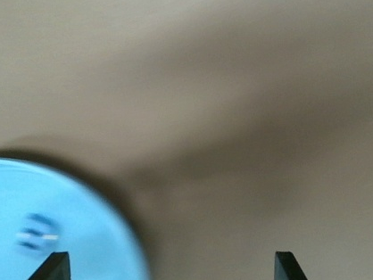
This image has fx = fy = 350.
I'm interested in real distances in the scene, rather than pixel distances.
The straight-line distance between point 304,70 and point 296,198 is 4 in.
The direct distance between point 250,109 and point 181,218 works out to 4 in.
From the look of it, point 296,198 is 10 in from the camera.
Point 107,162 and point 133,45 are 3 in apart.
